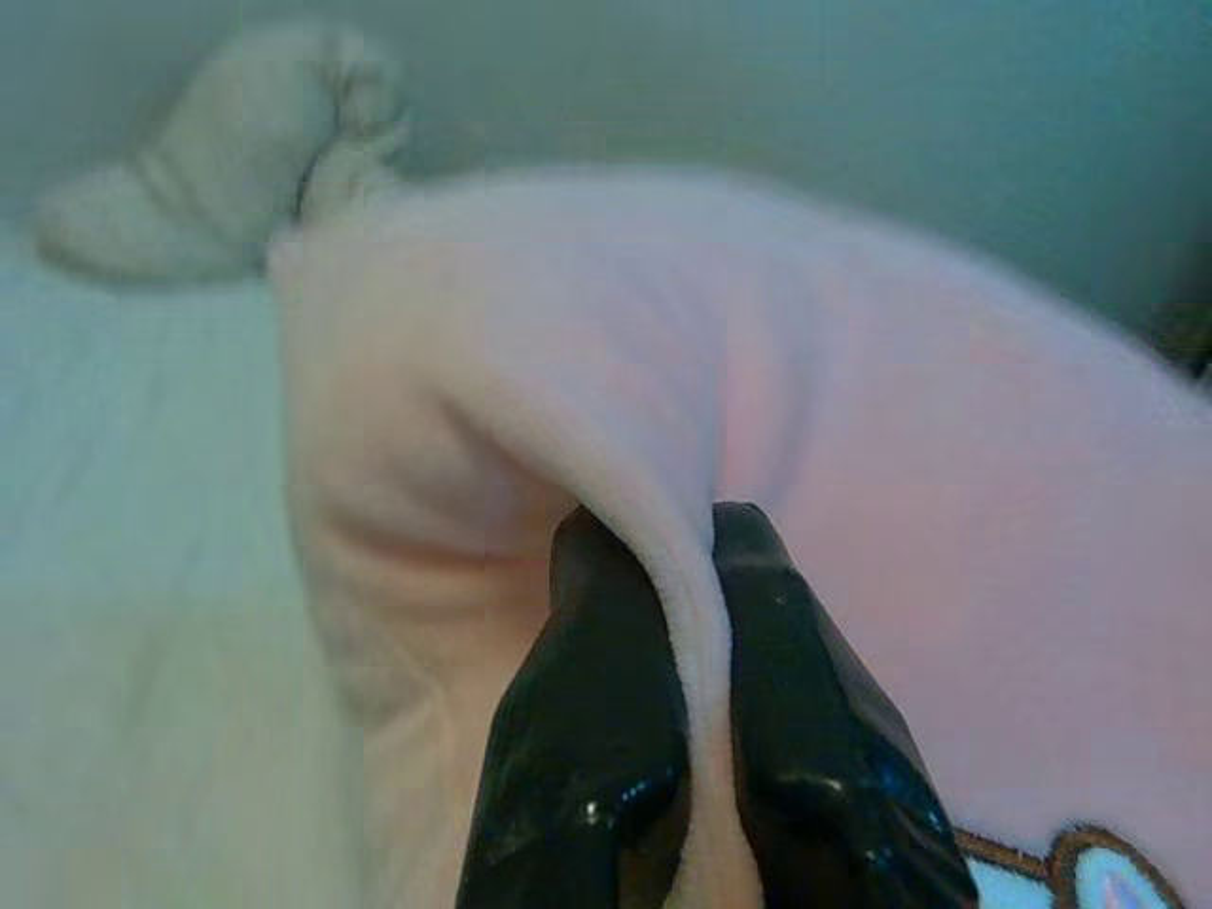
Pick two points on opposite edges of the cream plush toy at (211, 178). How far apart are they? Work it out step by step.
True span ≈ 40.5 cm
Opposite edges: (86, 273), (383, 51)
Apparent span = sqrt((383 - 86)^2 + (273 - 51)^2) = 371 px
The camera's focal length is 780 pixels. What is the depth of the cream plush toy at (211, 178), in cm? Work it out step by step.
Distance from the camera = focal length * true span / apparent span = 780 * 40.5 / 371 = 85.1 cm
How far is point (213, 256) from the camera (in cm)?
86.5
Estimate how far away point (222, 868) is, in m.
0.33
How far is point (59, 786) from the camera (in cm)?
34.4
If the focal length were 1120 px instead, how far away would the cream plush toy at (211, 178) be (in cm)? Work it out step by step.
Distance from the camera = focal length * true span / apparent span = 1120 * 40.5 / 371 = 122.3 cm
